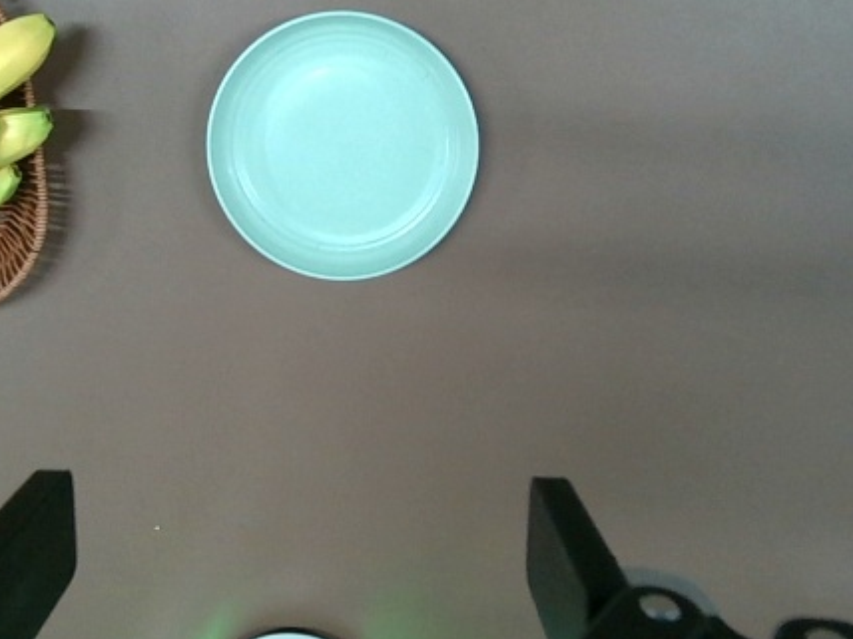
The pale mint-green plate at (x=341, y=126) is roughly 19.8 centimeters across.
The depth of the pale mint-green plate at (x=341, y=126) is 58.3 centimeters.
